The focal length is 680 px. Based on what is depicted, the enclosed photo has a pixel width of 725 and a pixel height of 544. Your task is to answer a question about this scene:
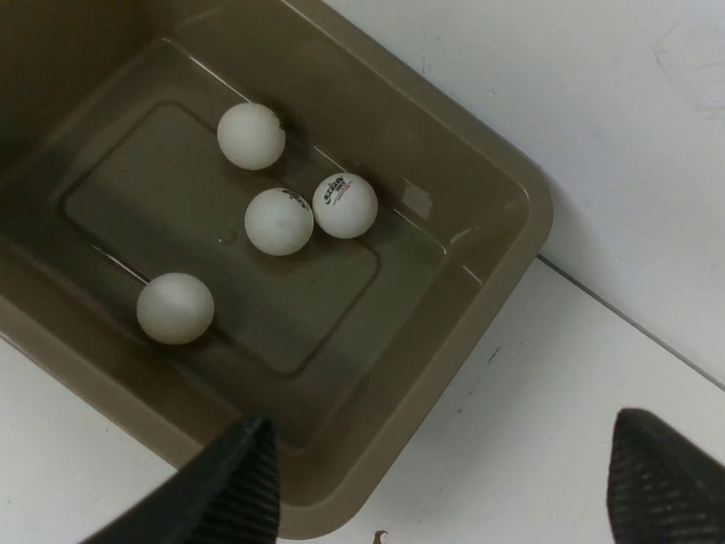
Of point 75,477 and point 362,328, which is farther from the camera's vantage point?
point 362,328

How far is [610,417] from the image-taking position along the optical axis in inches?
17.03

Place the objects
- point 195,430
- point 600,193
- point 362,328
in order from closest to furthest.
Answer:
point 195,430 < point 600,193 < point 362,328

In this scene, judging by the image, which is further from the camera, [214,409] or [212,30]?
[212,30]

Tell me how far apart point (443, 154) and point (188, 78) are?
0.19 m

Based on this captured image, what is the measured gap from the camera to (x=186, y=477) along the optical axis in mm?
94

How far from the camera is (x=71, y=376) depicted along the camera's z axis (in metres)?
0.32

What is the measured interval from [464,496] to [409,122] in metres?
0.22

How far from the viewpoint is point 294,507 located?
31.1 cm

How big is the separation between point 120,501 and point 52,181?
195 millimetres

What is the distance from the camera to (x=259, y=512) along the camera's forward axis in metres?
0.11

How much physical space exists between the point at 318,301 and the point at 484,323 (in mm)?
125

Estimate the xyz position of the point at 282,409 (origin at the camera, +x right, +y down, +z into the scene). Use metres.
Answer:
(-0.047, 0.082, 0.413)

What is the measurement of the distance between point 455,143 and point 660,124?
113 mm

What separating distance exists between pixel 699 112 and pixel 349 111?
20.4 centimetres

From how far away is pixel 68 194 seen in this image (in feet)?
1.43

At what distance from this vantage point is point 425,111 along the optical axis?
37.7 centimetres

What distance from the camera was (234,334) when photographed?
1.384 ft

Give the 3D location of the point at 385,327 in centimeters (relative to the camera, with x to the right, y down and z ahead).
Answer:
(1.5, 3.5, 43.5)

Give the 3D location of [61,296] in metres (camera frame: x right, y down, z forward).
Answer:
(-0.171, 0.014, 0.410)

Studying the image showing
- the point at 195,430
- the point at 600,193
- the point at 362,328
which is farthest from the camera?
the point at 362,328

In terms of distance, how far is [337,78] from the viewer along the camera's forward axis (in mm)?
403
